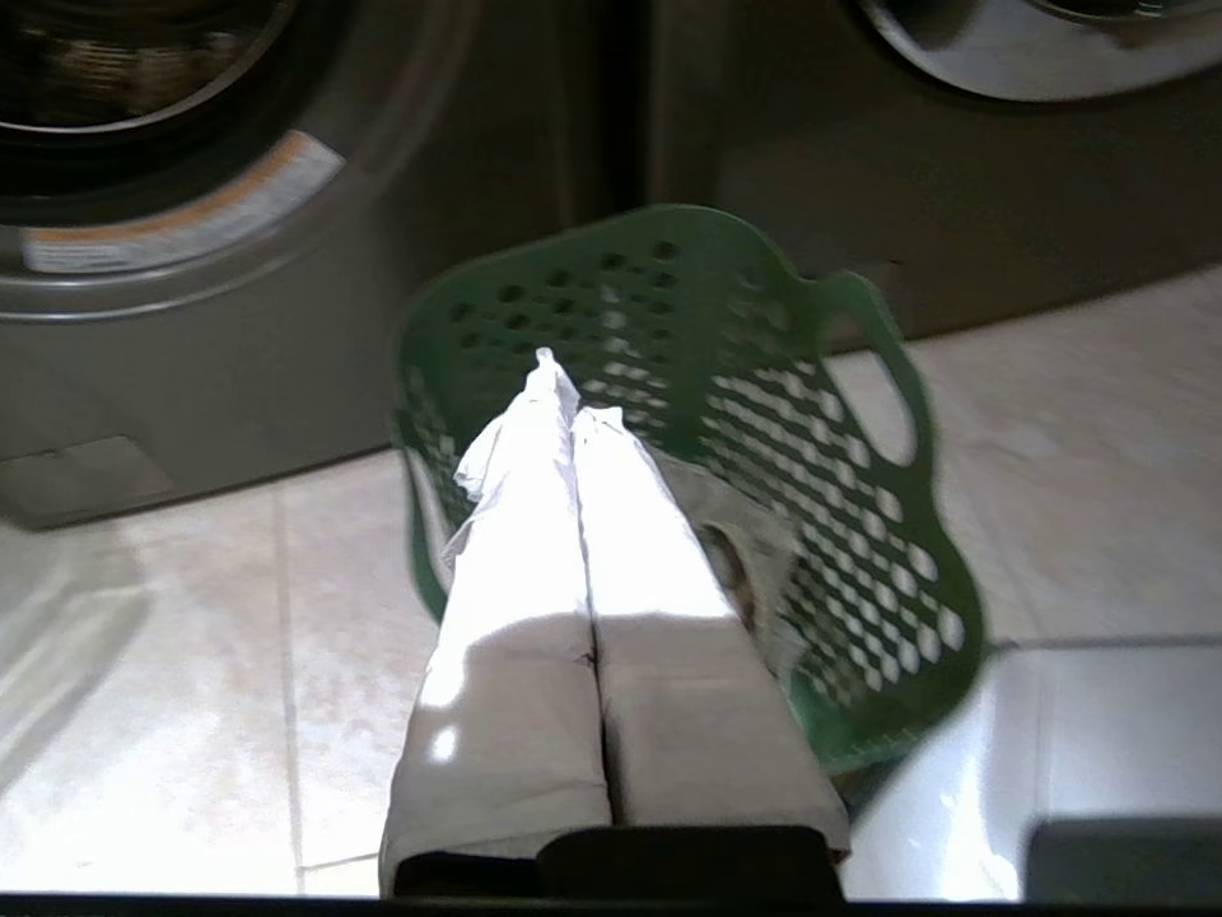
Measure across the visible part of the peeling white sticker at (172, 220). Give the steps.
True span ≈ 24.7 cm
Endpoints: (35, 271), (342, 158)
Apparent span = √((342 − 35)² + (271 − 158)²) = 327 px
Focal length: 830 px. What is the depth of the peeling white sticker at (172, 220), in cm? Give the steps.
Depth = focal length × true span ÷ apparent span = 830 × 24.7 ÷ 327 = 62.7 cm
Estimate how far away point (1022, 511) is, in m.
0.77
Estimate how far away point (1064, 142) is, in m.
0.65
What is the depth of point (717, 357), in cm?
69.0
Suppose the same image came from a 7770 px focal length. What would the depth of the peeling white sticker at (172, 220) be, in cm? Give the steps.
Depth = focal length × true span ÷ apparent span = 7770 × 24.7 ÷ 327 = 586.9 cm
